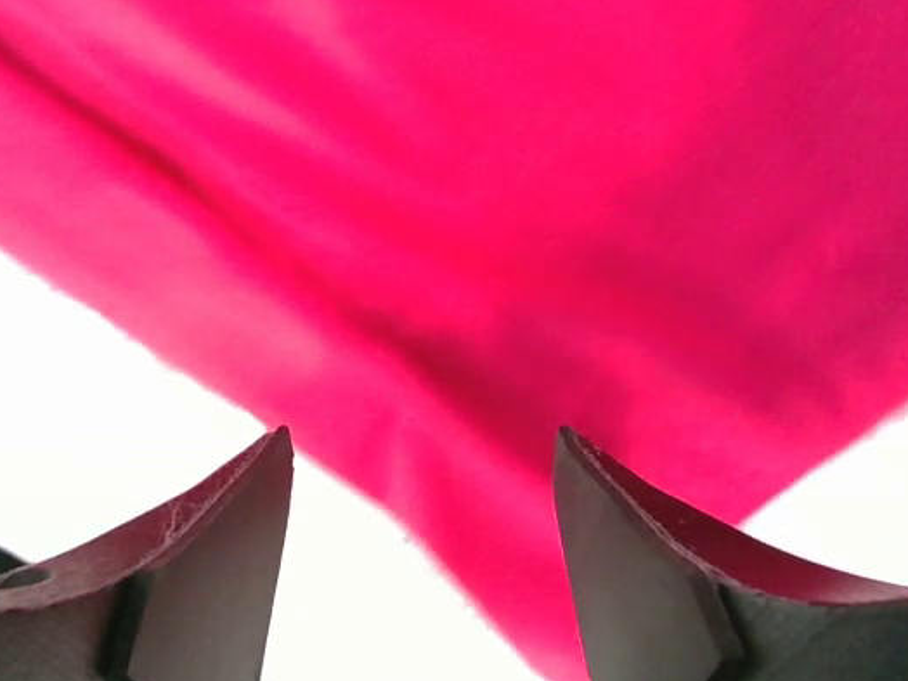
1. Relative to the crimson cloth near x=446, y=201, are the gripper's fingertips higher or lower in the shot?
The gripper's fingertips are lower in the shot.
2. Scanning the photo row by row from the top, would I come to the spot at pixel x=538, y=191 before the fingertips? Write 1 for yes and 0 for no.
1.
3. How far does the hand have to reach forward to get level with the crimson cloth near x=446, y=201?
Roughly 4.6 centimetres ahead of the tips.
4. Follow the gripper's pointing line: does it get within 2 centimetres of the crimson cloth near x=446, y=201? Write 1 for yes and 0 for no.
0
